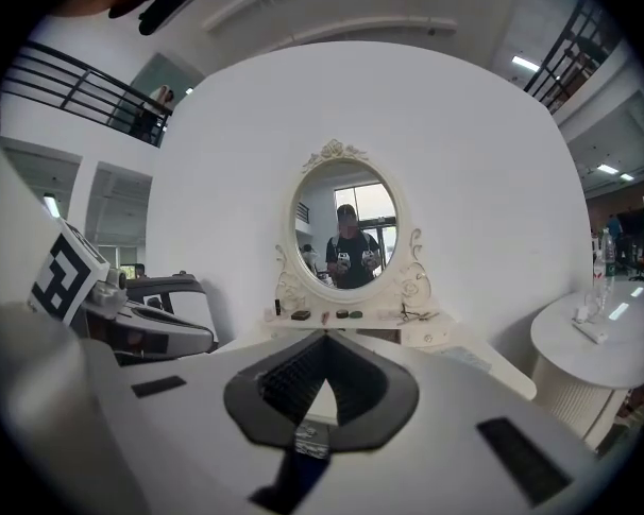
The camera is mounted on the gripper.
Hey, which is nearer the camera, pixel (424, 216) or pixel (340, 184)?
pixel (424, 216)

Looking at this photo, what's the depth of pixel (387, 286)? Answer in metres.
0.590

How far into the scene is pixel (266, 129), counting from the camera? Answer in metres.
0.731

